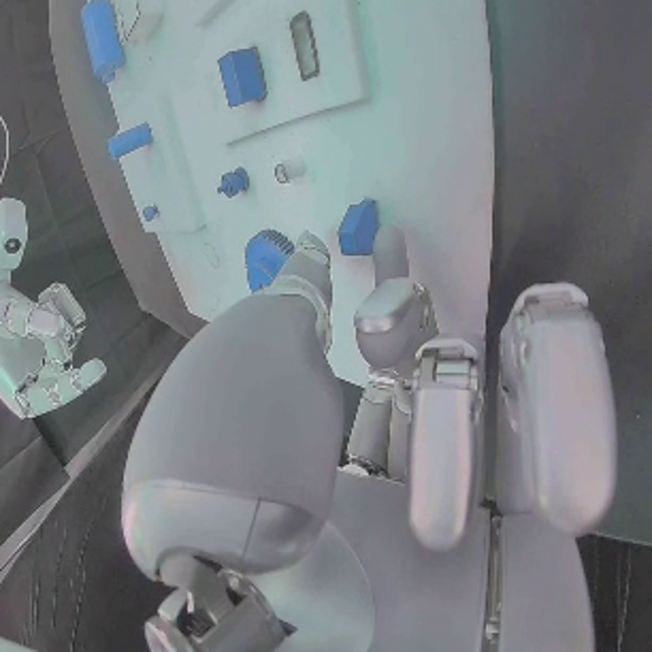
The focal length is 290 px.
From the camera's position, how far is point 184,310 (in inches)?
16.69

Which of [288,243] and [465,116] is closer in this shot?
[465,116]

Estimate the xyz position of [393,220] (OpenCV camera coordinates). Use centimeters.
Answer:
(3.2, -4.1, 13.3)

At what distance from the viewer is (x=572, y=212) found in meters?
0.084

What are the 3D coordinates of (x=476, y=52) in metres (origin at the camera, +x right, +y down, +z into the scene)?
(0.052, -0.076, 0.075)

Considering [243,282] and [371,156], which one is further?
[243,282]

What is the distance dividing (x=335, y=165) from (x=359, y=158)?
0.014 meters

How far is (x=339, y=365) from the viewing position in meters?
0.224

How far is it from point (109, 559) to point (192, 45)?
1021mm

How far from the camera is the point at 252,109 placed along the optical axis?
140 millimetres

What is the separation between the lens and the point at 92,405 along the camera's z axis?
974 millimetres

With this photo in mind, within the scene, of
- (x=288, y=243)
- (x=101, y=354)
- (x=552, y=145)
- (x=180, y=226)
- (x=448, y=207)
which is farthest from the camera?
(x=101, y=354)

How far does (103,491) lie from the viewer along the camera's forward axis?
787 mm

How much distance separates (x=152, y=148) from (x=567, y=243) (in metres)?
0.301

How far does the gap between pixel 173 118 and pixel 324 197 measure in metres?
0.150

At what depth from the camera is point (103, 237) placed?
0.909 metres

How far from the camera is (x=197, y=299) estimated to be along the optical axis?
1.144ft

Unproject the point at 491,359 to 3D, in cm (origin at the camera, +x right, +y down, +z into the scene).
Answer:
(8.7, 1.5, 13.8)

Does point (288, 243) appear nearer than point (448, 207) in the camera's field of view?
No

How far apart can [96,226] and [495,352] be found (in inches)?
48.89

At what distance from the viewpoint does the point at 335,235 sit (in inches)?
6.29

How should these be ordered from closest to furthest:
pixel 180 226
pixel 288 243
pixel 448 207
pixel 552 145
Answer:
pixel 552 145
pixel 448 207
pixel 288 243
pixel 180 226

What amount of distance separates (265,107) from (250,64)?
0.021 m
